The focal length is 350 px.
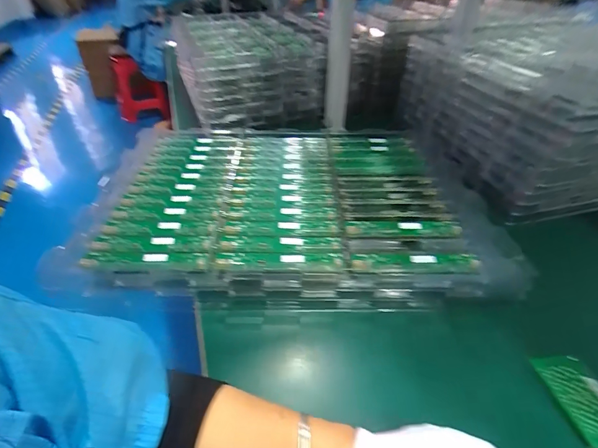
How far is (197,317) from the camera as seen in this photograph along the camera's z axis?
0.48 meters

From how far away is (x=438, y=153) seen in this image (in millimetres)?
768

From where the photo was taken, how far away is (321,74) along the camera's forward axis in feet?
2.87

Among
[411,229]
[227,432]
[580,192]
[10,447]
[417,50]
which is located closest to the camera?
[10,447]

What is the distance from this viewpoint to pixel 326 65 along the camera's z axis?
81.6 centimetres

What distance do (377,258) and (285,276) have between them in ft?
0.43

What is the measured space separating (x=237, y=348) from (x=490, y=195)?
539 millimetres

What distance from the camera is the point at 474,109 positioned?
0.70 m

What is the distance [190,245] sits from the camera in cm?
51.6

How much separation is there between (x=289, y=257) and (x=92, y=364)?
285mm

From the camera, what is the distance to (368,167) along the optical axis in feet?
2.25

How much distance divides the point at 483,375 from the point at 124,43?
9.126ft

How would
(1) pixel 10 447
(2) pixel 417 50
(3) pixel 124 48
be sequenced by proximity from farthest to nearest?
(3) pixel 124 48 → (2) pixel 417 50 → (1) pixel 10 447

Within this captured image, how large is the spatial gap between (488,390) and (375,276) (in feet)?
0.61

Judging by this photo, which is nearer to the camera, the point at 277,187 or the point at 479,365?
the point at 479,365

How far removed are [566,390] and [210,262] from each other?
45.1 centimetres

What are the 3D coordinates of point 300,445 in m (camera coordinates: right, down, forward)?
(0.001, 0.199, 0.316)

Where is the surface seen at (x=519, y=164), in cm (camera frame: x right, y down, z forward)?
(39.9, -10.8, 64.9)

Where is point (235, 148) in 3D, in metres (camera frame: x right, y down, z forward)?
(-0.132, -0.157, 0.731)

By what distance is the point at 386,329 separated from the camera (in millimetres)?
479

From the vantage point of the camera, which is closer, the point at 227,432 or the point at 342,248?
the point at 227,432

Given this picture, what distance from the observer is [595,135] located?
529 millimetres

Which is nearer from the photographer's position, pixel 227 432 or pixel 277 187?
pixel 227 432
